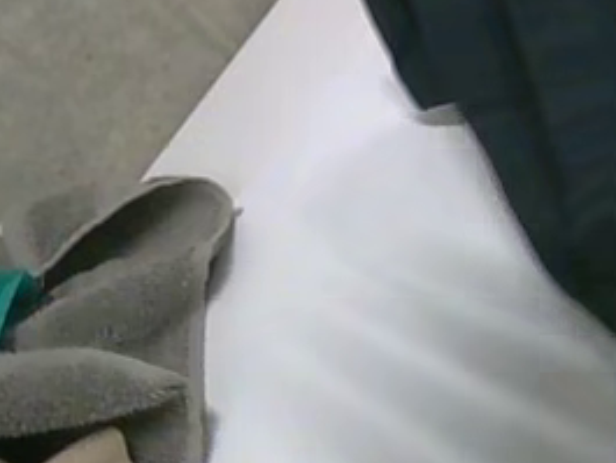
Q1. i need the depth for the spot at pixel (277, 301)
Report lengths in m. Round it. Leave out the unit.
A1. 0.43

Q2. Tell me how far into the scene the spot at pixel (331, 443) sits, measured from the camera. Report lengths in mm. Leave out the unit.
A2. 347

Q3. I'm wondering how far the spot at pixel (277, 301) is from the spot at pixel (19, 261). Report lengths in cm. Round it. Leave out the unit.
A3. 21

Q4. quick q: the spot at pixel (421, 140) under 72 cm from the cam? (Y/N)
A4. Y

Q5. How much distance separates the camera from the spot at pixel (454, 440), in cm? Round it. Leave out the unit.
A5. 30

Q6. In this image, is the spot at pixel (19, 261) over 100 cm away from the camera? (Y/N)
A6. N

